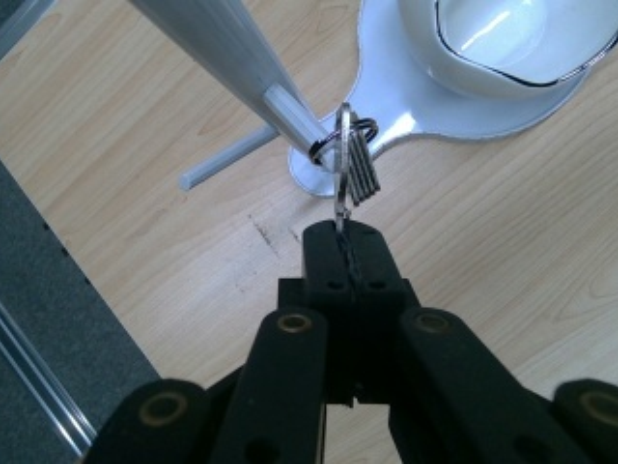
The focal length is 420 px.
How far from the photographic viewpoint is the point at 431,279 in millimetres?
320

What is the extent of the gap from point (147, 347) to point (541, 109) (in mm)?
356

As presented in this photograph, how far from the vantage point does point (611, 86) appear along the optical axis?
30.1 centimetres

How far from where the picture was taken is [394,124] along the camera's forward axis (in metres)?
0.312

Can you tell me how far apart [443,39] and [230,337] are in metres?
0.261

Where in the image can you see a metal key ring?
(344, 161)

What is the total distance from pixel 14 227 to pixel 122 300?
3.000 ft

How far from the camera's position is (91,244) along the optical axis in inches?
14.12

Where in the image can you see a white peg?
(296,109)

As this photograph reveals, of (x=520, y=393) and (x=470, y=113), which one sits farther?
(x=470, y=113)

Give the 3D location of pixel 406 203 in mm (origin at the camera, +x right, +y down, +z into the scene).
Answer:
(74, -21, 321)

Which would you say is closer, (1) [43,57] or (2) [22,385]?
(1) [43,57]

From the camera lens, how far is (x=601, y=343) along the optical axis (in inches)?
11.98

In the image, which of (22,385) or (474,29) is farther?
(22,385)

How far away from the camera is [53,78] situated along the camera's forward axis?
36.1 centimetres

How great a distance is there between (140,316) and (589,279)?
35.1 centimetres

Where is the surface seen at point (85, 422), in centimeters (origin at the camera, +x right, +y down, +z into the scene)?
(-56.3, 48.1, 103.3)

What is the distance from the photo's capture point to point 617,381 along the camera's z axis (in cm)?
30.3

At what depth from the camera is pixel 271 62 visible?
0.125m
